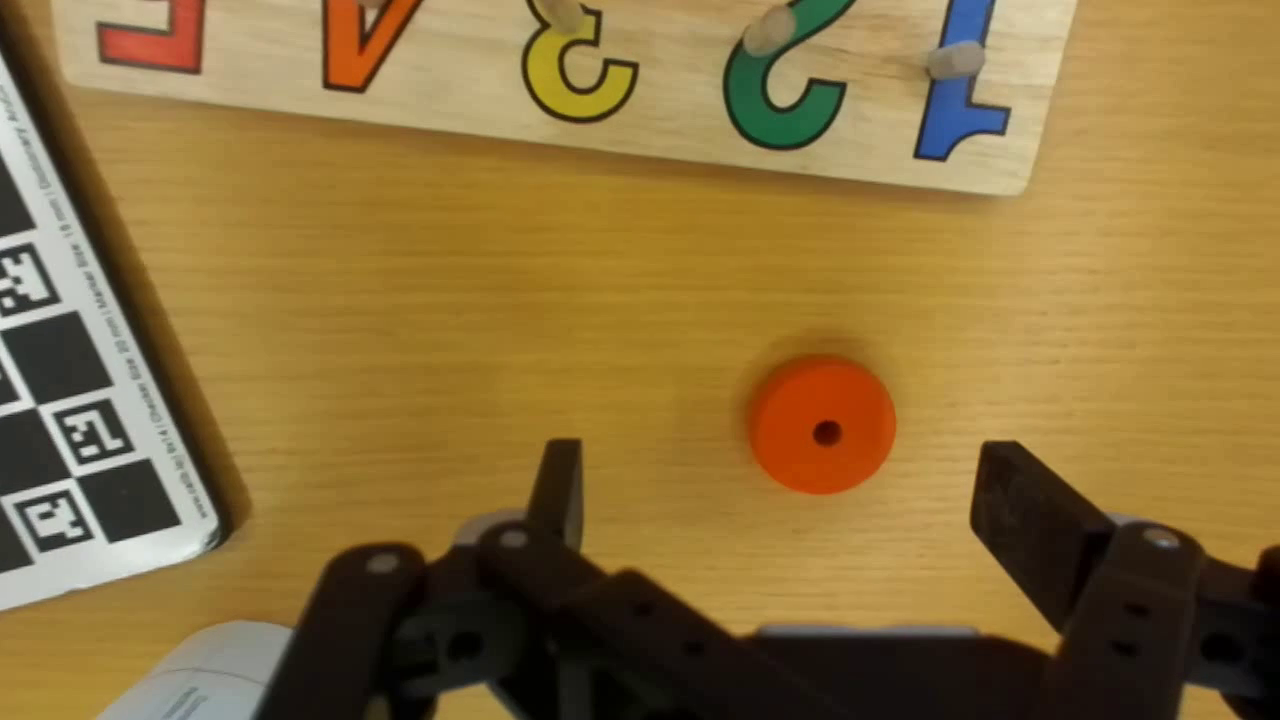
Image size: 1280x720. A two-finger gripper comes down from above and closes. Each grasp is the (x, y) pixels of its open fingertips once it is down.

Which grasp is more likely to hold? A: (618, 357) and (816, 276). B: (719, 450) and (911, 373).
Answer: B

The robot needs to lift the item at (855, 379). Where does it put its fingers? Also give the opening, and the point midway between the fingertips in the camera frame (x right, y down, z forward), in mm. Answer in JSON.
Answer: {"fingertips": [[720, 476], [916, 357]], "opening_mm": 59, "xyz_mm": [46, 14, 193]}

